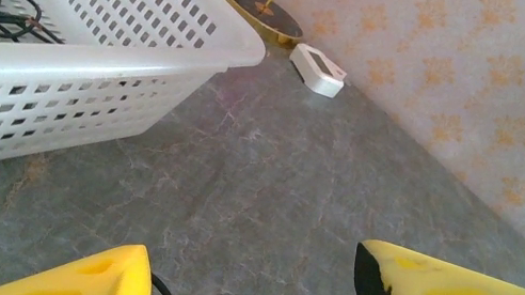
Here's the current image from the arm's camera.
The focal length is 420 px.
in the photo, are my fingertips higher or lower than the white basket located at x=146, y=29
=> lower
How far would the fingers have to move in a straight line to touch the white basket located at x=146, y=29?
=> 0.258 m
